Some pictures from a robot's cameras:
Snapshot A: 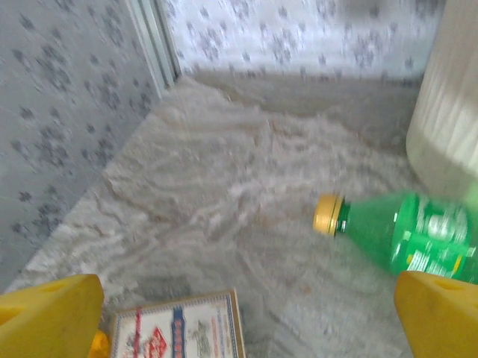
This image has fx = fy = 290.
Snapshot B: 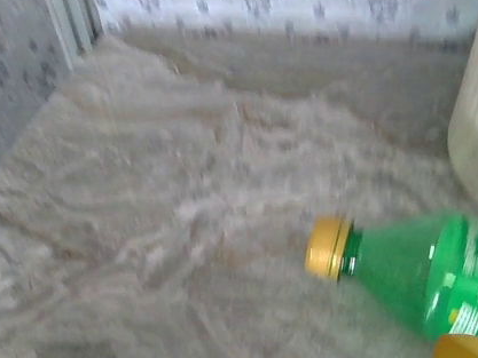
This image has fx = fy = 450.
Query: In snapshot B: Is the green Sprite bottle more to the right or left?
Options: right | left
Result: right
